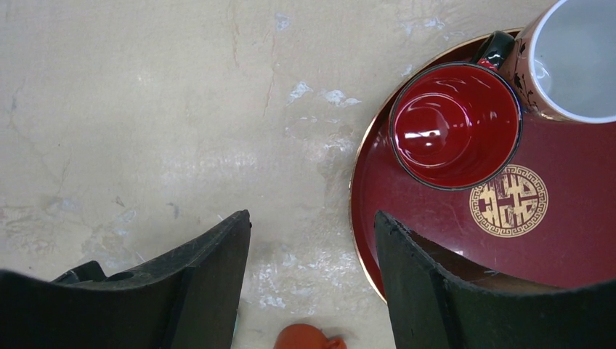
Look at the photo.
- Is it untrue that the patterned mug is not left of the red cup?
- no
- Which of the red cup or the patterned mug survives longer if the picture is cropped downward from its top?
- the red cup
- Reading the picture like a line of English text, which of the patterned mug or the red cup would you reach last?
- the patterned mug
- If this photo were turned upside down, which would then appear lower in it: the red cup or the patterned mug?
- the patterned mug
